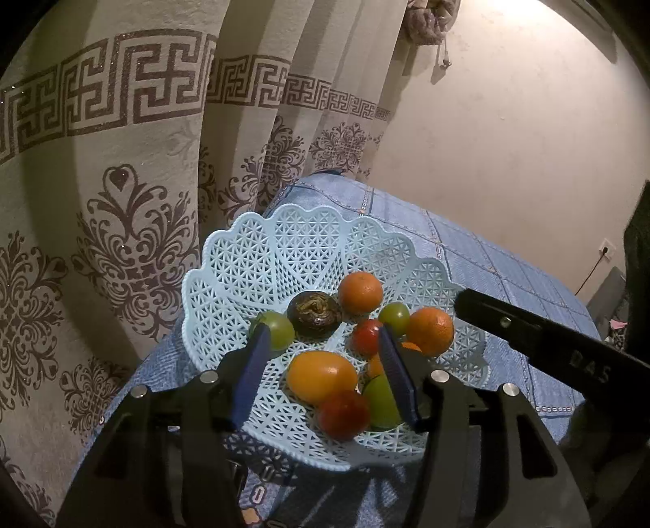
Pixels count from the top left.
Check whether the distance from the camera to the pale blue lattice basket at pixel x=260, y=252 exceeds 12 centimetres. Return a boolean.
True
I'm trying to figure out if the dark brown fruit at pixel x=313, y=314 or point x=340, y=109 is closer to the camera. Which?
Pretty sure it's the dark brown fruit at pixel x=313, y=314.
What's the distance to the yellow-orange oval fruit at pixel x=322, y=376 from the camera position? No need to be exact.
13 centimetres, roughly.
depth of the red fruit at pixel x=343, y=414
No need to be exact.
About 11 centimetres from the camera.
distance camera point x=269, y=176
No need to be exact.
I'd say 37 centimetres.
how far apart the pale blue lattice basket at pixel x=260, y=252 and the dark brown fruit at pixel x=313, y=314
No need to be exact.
Roughly 7 centimetres in a straight line.
